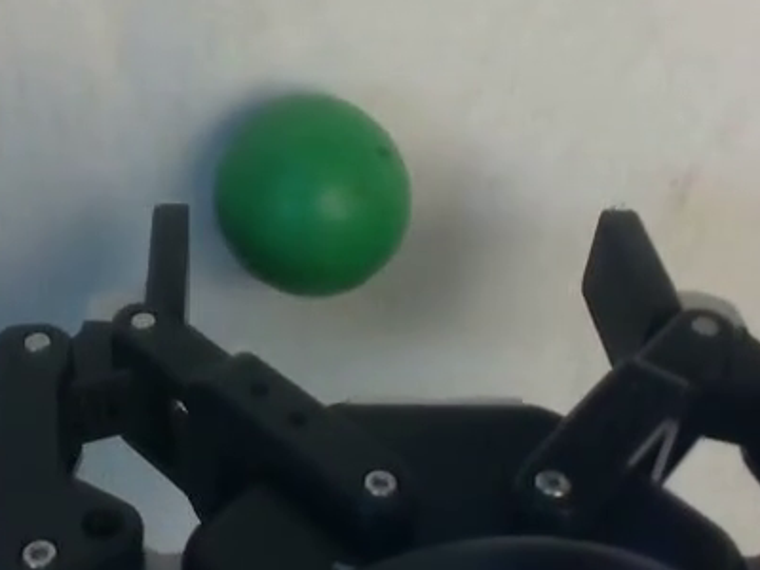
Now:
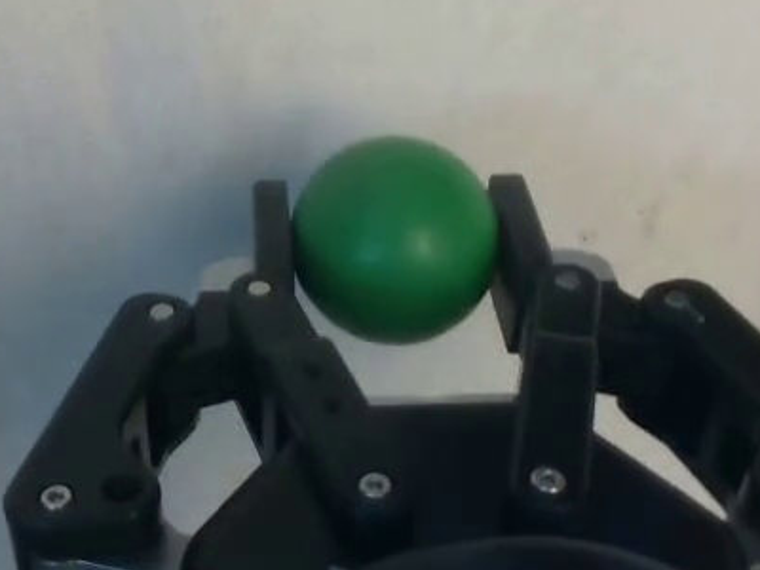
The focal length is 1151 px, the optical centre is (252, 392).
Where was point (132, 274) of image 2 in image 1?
[126, 239]
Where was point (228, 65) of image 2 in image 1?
[248, 12]
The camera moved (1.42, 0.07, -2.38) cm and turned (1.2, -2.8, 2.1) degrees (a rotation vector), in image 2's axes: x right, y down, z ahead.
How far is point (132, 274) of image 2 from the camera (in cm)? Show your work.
In image 1: (126, 239)
Lens distortion: small
With the camera's turn undone = (126, 239) rotated by (-1.2, 2.8, -2.1) degrees = (178, 268)
Shift in x = 178 − 132 = 46 px
Pixels from centre = 178 − 252 = -74 px
Depth = (focal length × move right − pixels from centre × move ahead) ÷ shift = (1151 × 1.42 − (-74) × (-2.38)) ÷ 46 = (1634.42 − 176.12) ÷ 46 = 1458.3 ÷ 46 = 31.7 cm
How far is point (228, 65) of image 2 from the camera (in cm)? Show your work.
In image 1: (248, 12)
Lens distortion: small
With the camera's turn undone = (248, 12) rotated by (-1.2, 2.8, -2.1) degrees = (291, 38)
Shift in x = 291 − 228 = 63 px
Pixels from centre = 291 − 252 = 39 px
Depth = (focal length × move right − pixels from centre × move ahead) ÷ shift = (1151 × 1.42 − 39 × (-2.38)) ÷ 63 = (1634.42 − (-92.82)) ÷ 63 = 1727.24 ÷ 63 = 27.4 cm
